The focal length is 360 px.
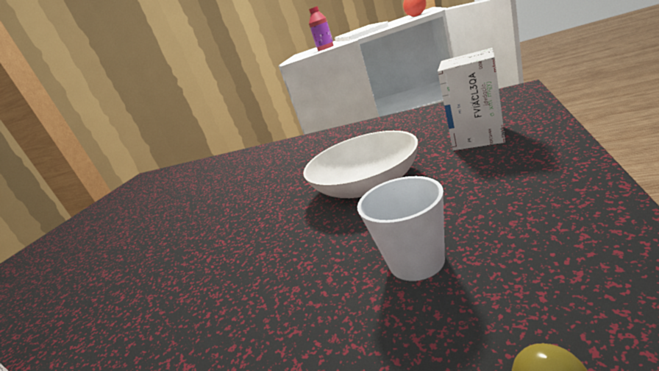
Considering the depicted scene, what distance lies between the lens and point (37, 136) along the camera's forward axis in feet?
4.51

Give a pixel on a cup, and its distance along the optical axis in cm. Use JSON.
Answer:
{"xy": [411, 235], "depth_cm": 30.5}

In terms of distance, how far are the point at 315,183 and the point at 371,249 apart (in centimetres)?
13.5

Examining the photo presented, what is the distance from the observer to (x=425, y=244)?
0.31 meters

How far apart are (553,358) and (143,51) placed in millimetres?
2868

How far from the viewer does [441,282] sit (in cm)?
32.5

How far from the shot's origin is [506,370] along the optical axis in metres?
0.24

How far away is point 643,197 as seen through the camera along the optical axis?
0.34m

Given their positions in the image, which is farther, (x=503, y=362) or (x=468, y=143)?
(x=468, y=143)

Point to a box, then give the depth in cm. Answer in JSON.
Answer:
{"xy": [472, 100], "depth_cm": 51.2}

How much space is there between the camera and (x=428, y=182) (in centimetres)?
34.3

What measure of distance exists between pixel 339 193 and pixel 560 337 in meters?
0.29

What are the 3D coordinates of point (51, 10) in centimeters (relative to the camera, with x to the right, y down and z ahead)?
(-167.5, -105.1, 216.0)

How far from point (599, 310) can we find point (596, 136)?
188.7cm

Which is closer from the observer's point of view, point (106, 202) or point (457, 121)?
point (457, 121)

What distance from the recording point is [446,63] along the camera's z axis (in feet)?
1.75

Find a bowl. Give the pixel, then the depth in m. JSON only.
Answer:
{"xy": [362, 163], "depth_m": 0.602}

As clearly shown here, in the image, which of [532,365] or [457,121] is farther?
[457,121]

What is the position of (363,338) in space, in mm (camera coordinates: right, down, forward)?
(28, 127, 298)

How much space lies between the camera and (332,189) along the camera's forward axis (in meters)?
0.48
